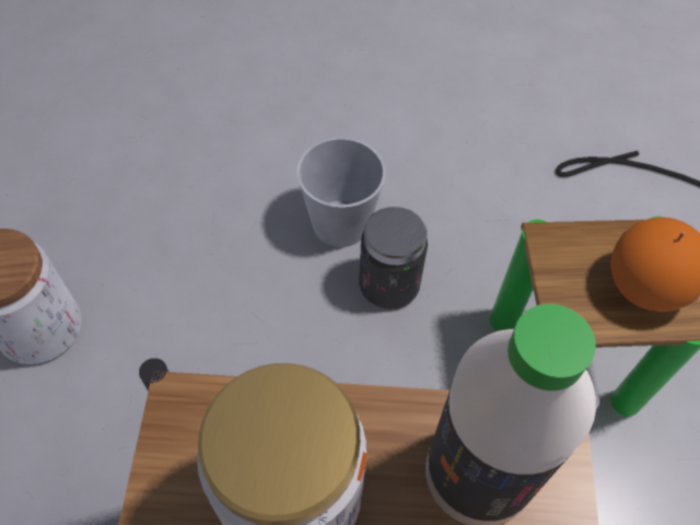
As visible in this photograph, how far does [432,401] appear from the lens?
43.9 centimetres

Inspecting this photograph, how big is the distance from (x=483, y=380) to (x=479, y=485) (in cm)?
7.0

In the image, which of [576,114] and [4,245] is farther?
[576,114]

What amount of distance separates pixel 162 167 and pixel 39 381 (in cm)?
28.3

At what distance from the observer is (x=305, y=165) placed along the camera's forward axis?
2.556 feet

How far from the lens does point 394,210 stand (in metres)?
0.726

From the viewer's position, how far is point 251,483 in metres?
0.315

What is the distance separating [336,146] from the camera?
79.0 cm

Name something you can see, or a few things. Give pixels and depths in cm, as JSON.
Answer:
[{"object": "jar", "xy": [14, 295], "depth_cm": 64.7}, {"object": "bottle", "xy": [513, 416], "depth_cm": 29.1}, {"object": "cup", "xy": [340, 183], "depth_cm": 83.2}]

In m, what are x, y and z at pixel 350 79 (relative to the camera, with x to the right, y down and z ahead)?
(0.001, -0.238, 0.962)

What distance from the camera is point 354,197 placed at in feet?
2.766

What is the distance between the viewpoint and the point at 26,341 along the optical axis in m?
0.700

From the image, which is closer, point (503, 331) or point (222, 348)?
point (503, 331)

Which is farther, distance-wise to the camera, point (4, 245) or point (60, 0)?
point (60, 0)

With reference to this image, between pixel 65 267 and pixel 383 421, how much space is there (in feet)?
1.654

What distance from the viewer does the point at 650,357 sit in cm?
64.0

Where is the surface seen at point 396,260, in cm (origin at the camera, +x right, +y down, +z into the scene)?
(4.4, -0.2, 70.2)

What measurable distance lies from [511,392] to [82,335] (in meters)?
0.583
